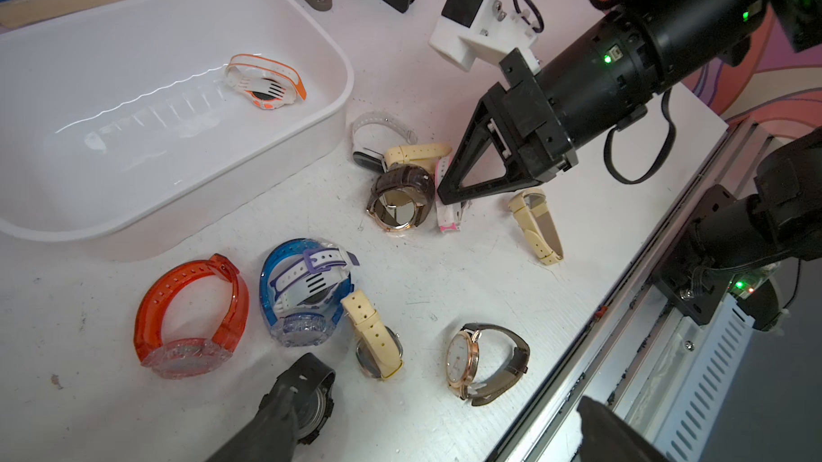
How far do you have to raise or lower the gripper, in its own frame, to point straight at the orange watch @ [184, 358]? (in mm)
Go 52 millimetres down.
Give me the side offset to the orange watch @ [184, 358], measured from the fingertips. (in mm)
Should be 152 millimetres left.
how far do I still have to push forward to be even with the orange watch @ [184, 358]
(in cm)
The orange watch @ [184, 358]: 7.4 centimetres.
